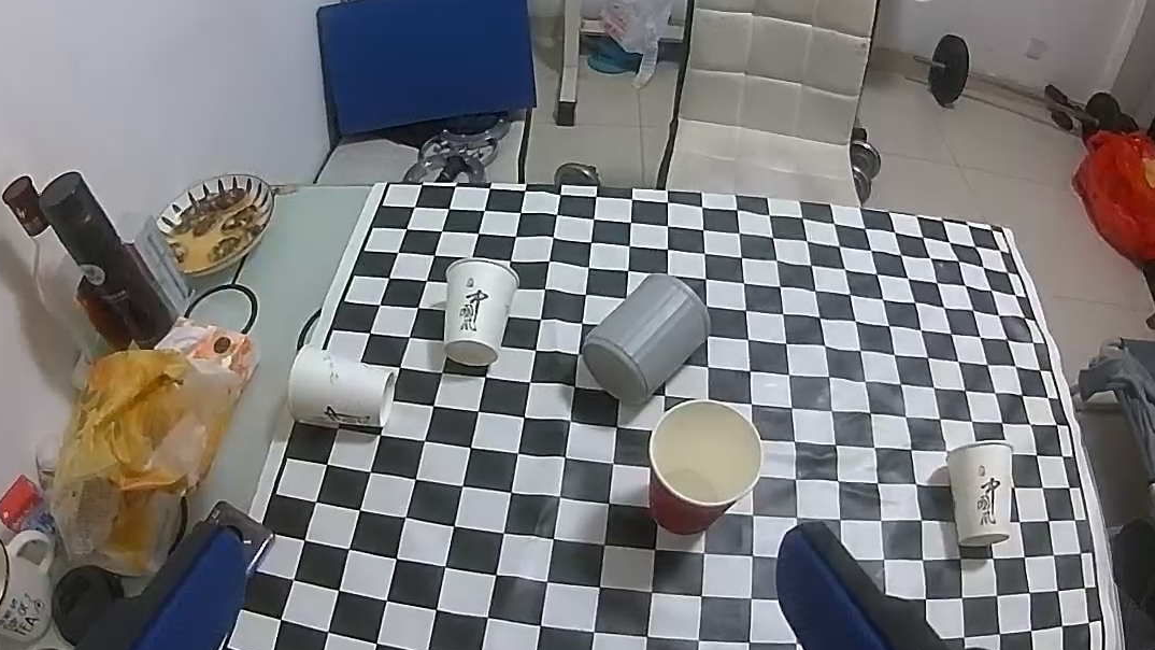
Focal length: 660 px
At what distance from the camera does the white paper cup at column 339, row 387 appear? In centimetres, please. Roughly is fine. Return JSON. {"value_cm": 58}
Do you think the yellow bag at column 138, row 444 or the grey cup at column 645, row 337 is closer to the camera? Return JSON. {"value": "yellow bag"}
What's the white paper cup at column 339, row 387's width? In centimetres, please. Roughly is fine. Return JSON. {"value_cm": 7}
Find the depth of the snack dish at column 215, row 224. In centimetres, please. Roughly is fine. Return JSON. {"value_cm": 80}
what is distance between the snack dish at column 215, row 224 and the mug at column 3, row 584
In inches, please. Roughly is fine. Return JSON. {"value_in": 20}
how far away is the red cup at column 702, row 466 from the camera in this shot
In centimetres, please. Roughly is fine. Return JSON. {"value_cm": 48}
